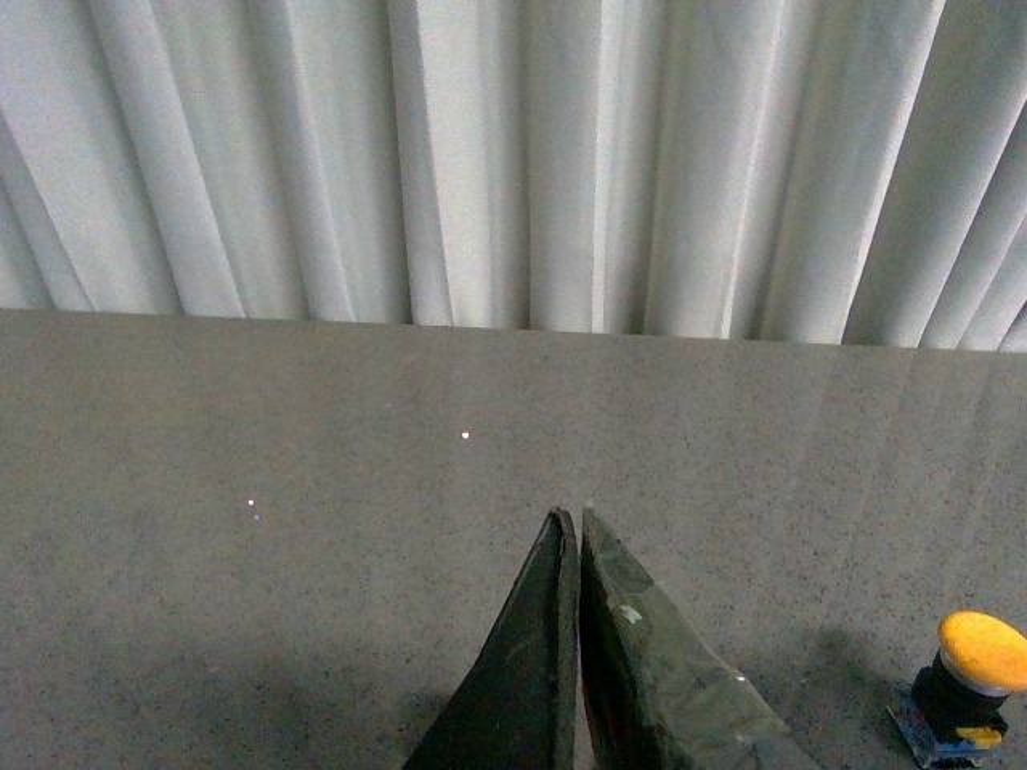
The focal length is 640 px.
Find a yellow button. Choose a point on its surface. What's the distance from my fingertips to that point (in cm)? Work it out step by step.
Where the fingertips would meet: pixel (569, 529), depth: about 10.2 cm
Yellow button: pixel (982, 645), depth: about 27.2 cm
Ahead = object depth - fingertip depth = 27.2 - 10.2 = 17.0 cm
Right of the fingertips: about 19.2 cm
Down from the fingertips: about 8.6 cm
Straight-line distance = sqrt(ahead^2 + right^2 + down^2) = sqrt(17.0^2 + 19.2^2 + 8.6^2) = 27.0 cm
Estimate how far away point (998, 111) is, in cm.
51.6
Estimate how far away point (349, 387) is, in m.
0.596
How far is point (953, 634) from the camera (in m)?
0.280
